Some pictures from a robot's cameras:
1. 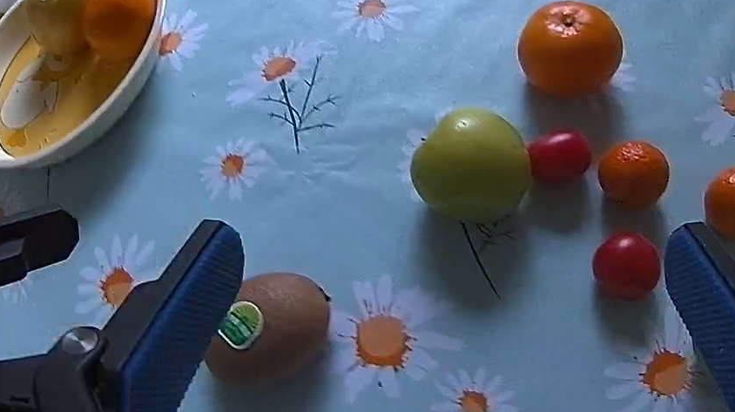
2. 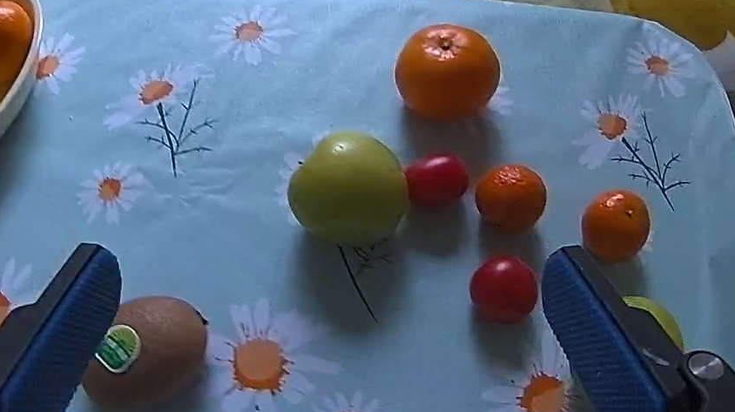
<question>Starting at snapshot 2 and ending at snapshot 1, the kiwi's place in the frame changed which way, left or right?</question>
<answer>right</answer>
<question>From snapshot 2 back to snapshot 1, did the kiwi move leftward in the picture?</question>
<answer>no</answer>
